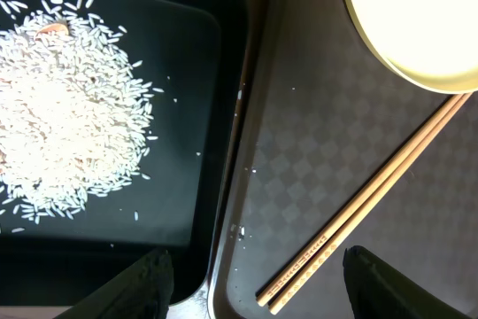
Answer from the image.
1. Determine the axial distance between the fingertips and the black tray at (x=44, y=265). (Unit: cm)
5.6 cm
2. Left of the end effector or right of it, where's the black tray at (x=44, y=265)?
left
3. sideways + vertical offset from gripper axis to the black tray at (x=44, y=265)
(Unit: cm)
left 12.8 cm, down 6.1 cm
